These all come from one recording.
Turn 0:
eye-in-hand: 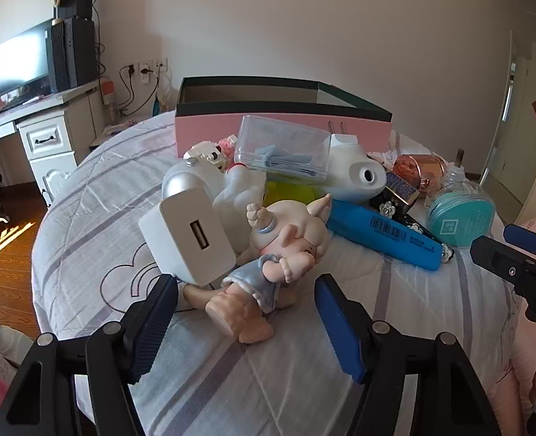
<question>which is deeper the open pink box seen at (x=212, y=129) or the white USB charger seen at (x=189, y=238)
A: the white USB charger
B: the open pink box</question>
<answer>B</answer>
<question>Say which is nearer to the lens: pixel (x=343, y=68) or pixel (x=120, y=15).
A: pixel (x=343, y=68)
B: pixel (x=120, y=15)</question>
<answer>B</answer>
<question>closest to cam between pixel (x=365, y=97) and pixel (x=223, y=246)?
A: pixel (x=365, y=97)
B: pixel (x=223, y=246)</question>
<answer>B</answer>
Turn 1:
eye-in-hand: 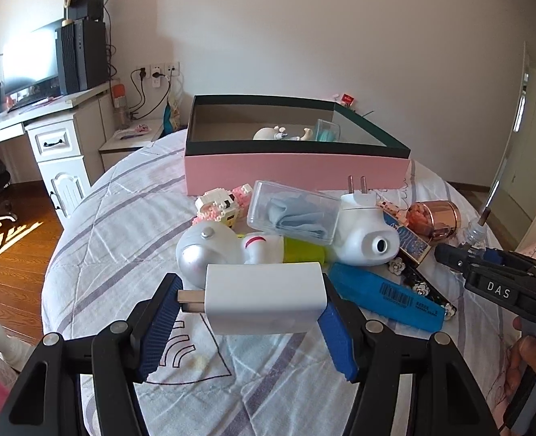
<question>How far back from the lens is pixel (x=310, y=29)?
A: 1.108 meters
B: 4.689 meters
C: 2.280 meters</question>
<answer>A</answer>
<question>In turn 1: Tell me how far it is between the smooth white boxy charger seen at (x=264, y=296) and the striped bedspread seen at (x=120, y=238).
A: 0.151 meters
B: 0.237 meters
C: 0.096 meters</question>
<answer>A</answer>
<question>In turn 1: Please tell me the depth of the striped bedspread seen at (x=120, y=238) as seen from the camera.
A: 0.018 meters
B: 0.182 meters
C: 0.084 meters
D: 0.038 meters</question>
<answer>B</answer>
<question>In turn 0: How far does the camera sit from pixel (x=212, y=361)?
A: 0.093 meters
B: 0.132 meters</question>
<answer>A</answer>
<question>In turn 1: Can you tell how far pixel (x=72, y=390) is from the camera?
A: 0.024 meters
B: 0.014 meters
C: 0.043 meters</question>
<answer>C</answer>
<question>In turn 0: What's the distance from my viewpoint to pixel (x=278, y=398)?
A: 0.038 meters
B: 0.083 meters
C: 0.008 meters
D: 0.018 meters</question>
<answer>B</answer>
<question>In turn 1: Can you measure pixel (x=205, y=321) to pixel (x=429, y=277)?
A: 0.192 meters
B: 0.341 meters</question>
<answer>A</answer>
